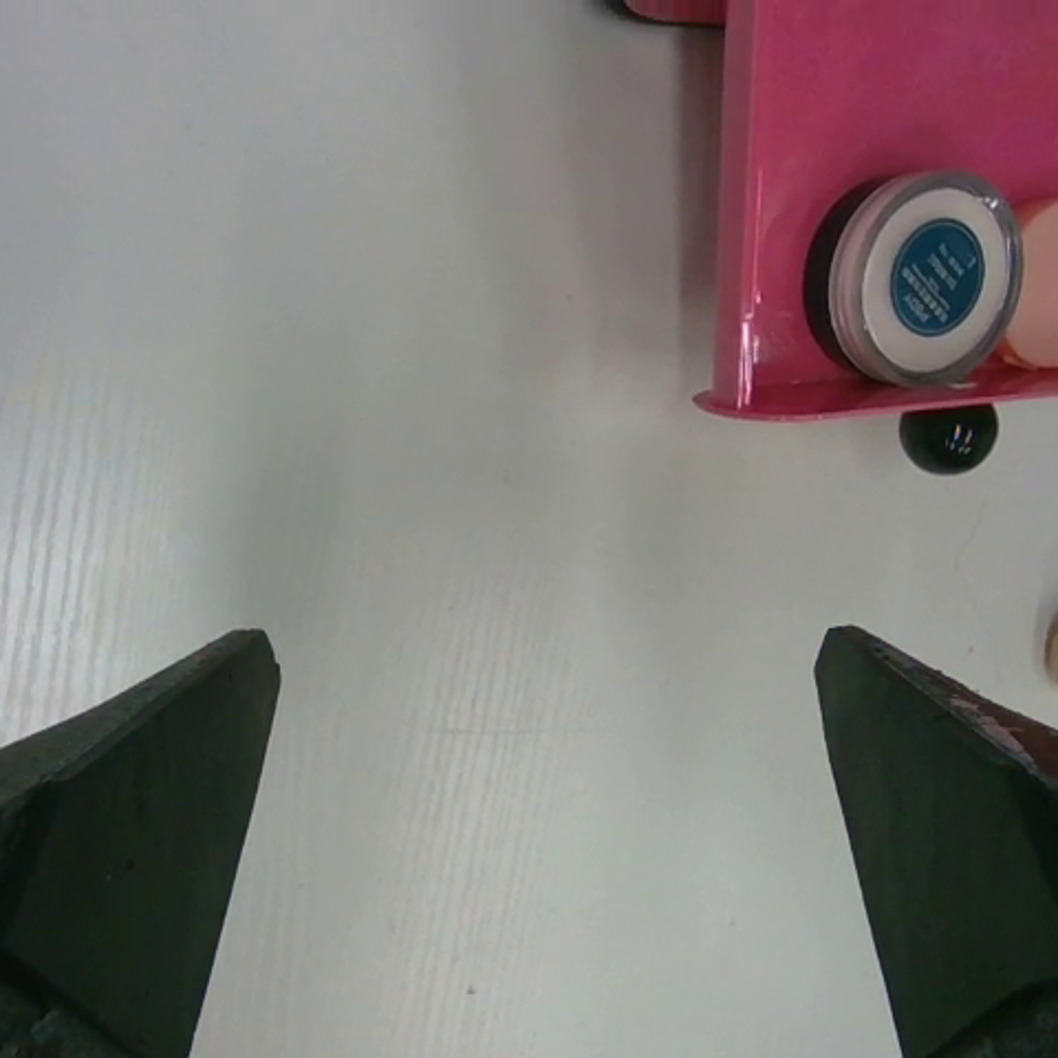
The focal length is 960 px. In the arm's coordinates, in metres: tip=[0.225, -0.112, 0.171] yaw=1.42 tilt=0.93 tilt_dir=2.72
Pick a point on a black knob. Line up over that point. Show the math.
Black knob: at (948, 439)
Spot straight below the gripper: (378, 592)
Gap right in the image ~ 0.171 m
Gap up in the image ~ 0.046 m
Image right, in the arm's axes = (cos(yaw), sin(yaw)) = (cos(1.42), sin(1.42)) = (0.150, 0.989)
Image up, in the arm's axes = (-sin(yaw), cos(yaw)) = (-0.989, 0.150)
Move = gap right * image right + gap up * image up = 0.171 * (0.150, 0.989) + 0.046 * (-0.989, 0.150) = (-0.020, 0.176) m
New position = tip + move = (0.225, -0.112) + (-0.020, 0.176) = (0.205, 0.064) m
Distance to move = sqrt((-0.020)**2 + 0.176**2) = 0.177 m
Lined up before moving (within 0.02 m)? 0.177 >= 0.02, so no
